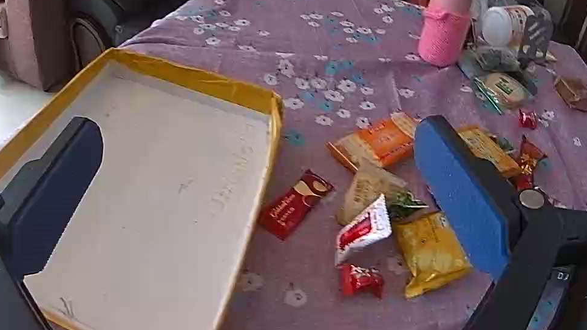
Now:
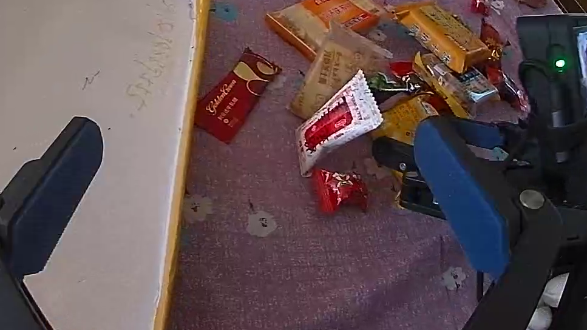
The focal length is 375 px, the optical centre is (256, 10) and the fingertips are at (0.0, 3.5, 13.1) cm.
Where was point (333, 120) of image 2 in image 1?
[359, 229]
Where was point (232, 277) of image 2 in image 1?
out of view
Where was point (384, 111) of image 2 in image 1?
[406, 223]
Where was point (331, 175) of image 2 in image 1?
[355, 268]
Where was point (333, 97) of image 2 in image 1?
[362, 212]
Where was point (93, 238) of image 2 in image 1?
[172, 294]
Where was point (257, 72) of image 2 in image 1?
[312, 189]
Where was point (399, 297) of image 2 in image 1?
out of view
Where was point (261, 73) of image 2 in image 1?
[316, 190]
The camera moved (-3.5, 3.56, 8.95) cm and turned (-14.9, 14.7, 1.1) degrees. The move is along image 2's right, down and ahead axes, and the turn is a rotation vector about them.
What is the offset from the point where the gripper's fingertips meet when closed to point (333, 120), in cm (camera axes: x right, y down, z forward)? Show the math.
Same point in image 1: (359, 229)
Lens distortion: too large to triangulate
Depth by eye ~ 22.3 cm
Right of the camera ~ 4.8 cm
Down from the camera ~ 6.8 cm
Offset = (right, down, depth) - fingertips = (4.8, 6.8, 22.3) - (0.0, 3.5, 13.1) = (4.8, 3.3, 9.2) cm
Is that point where the fingertips would close? no
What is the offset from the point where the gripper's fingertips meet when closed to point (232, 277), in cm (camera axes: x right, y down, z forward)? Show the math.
Same point in image 1: out of view, so can't triangulate
Depth by eye ~ 16.6 cm
Right of the camera ~ -1.3 cm
Down from the camera ~ 14.5 cm
Offset = (right, down, depth) - fingertips = (-1.3, 14.5, 16.6) - (0.0, 3.5, 13.1) = (-1.3, 11.0, 3.5) cm
Is that point where the fingertips would close? no
